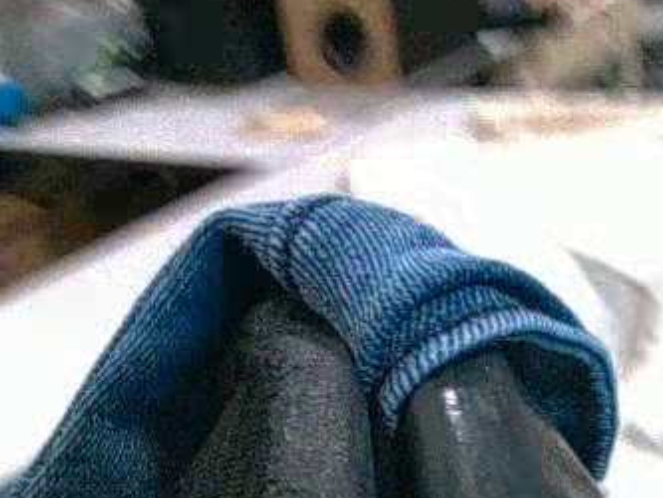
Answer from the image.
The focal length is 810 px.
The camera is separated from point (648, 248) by 0.478 m.
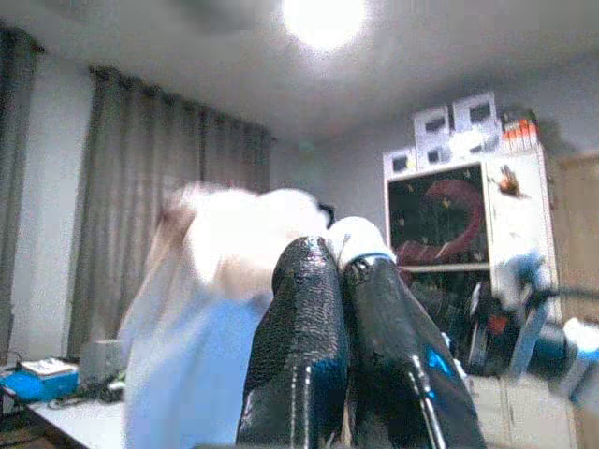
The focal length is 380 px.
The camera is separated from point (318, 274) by 0.073 m.
